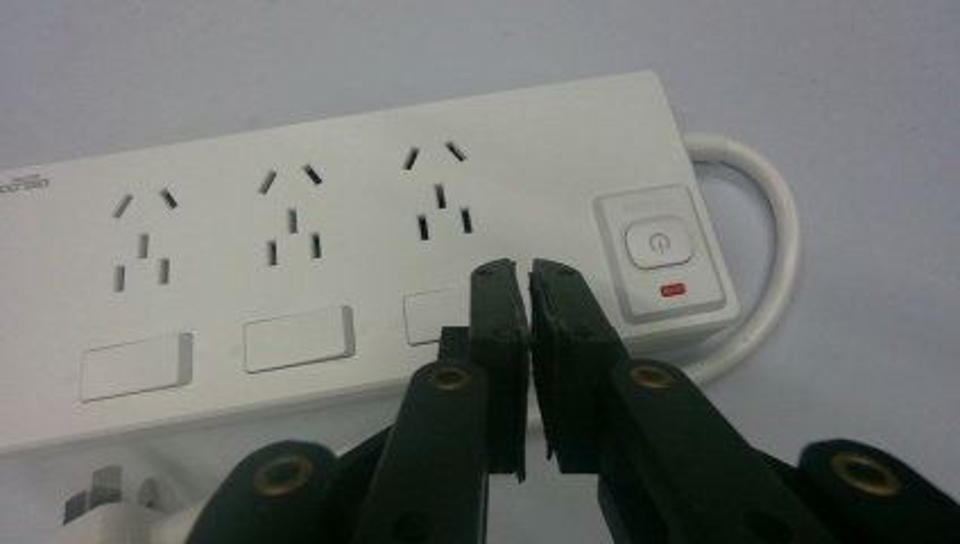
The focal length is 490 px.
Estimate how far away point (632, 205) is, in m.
0.141
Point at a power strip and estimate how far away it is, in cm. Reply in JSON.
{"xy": [238, 266], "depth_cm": 14.0}
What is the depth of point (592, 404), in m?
0.075
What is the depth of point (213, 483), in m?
0.146
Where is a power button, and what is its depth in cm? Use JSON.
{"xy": [657, 239], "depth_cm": 13.7}
